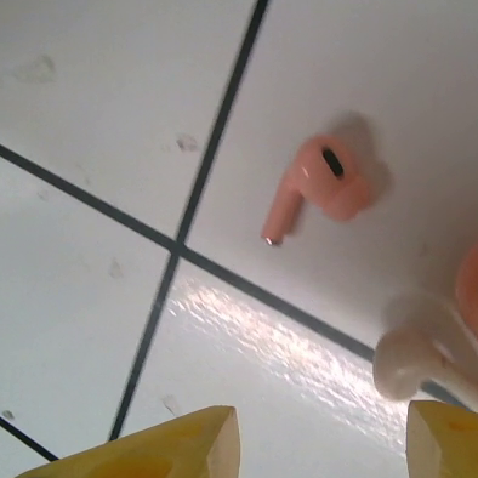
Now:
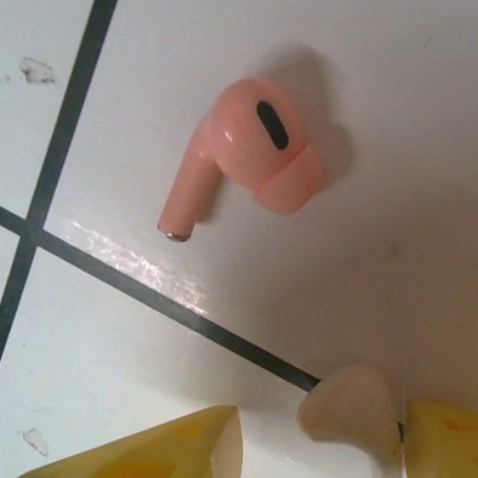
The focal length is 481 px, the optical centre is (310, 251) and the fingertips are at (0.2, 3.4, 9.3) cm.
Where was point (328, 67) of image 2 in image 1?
[371, 124]
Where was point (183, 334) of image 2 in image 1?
[277, 317]
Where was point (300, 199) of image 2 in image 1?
[353, 211]
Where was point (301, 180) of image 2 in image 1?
[353, 197]
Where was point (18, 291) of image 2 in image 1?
[166, 291]
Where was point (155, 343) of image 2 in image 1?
[258, 325]
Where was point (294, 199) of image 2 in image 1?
[348, 211]
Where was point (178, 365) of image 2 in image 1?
[273, 341]
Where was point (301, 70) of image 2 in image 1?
[353, 128]
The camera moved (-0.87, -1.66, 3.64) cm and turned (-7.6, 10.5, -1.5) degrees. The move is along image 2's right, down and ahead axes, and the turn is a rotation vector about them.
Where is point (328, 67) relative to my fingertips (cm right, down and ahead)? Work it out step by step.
Same point in image 1: (371, 124)
Lens distortion: small
With the camera's turn undone = (371, 124) rotated by (7.6, -10.5, 1.5) degrees = (287, 54)
Disparity in x = 287 - 328 = -41 px
Pixels from centre = 287 - 310 = -23 px
Depth = (focal length * move right - pixels from centre * move ahead) / disparity = (481 * (-0.87) - (-23) * 3.64) / (-41) = (-418.47 - (-83.72)) / (-41) = -334.75 / (-41) = 8.2 cm
Right of the camera = (x - centre x) * depth / focal length = (328 - 310) * 8.2 / 481 = 0.3 cm
Down from the camera = (y - centre y) * depth / focal length = (67 - 251) * 8.2 / 481 = -3.1 cm
From the fingertips = (right, down, depth) - fingertips = (0.3, -3.1, 8.2) - (0.2, 3.4, 9.3) = (0.1, -6.5, -1.1) cm
Between the fingers? no
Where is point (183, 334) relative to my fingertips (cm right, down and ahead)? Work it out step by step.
Same point in image 1: (277, 317)
Lens distortion: small
With the camera's turn undone = (277, 317) rotated by (7.6, -10.5, 1.5) degrees = (186, 252)
Disparity in y = 252 - 334 = -82 px
Pixels from centre = 252 - 251 = 1 px
Depth = (focal length * move down - pixels from centre * move ahead) / disparity = (481 * (-1.66) - 1 * 3.64) / (-82) = (-798.46 - 3.64) / (-82) = -802.1 / (-82) = 9.8 cm
Right of the camera = (x - centre x) * depth / focal length = (183 - 310) * 9.8 / 481 = -2.6 cm
Down from the camera = (y - centre y) * depth / focal length = (334 - 251) * 9.8 / 481 = 1.7 cm
From the fingertips = (right, down, depth) - fingertips = (-2.6, 1.7, 9.8) - (0.2, 3.4, 9.3) = (-2.8, -1.7, 0.5) cm
Between the fingers? maybe
